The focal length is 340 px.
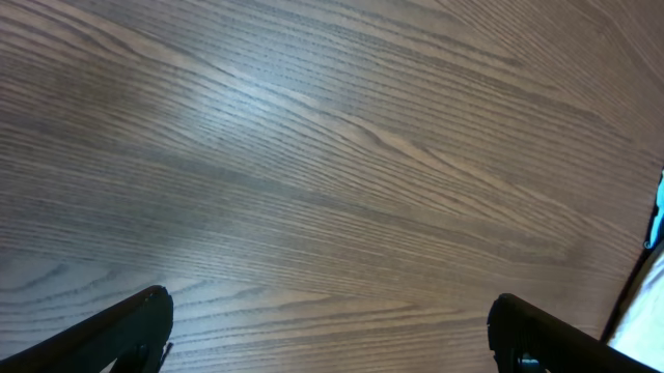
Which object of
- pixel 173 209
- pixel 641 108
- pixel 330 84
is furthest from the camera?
pixel 641 108

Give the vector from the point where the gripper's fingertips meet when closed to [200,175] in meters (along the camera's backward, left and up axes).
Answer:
(-0.154, 0.097, 0.042)

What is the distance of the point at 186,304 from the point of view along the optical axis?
0.267 meters

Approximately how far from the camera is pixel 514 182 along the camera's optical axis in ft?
1.285

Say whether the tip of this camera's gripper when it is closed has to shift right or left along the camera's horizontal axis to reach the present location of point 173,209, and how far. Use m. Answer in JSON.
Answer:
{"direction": "left", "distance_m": 0.116}

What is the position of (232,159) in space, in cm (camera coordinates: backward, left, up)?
(-25.6, 7.6, 2.2)

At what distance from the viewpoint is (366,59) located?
0.923 feet

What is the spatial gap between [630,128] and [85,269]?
2.115 feet

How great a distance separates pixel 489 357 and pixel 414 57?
40.3 cm

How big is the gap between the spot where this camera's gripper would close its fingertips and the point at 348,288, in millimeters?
243

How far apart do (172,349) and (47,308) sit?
93 mm

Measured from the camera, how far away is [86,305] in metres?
0.238

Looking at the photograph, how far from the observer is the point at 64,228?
222mm

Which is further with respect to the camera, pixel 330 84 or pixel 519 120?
pixel 519 120

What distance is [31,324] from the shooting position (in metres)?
0.227

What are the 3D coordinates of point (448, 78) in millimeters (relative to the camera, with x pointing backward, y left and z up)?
(-320, -110, 104)

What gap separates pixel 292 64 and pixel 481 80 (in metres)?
0.198

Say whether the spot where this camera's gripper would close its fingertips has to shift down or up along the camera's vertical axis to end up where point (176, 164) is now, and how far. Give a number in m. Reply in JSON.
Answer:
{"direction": "up", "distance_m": 0.050}

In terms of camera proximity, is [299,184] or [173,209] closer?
[173,209]

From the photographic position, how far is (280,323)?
1.007ft

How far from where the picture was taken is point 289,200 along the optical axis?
0.928 ft

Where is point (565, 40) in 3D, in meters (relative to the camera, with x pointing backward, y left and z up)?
(-0.373, -0.261, 0.164)

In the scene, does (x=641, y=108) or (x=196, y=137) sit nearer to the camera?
(x=196, y=137)

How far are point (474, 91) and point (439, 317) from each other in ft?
0.837

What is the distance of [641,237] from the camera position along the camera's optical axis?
21.56 inches

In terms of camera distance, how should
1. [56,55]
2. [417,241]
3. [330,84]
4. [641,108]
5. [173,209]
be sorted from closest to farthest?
1. [56,55]
2. [173,209]
3. [330,84]
4. [417,241]
5. [641,108]

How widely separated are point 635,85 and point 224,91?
0.528 m
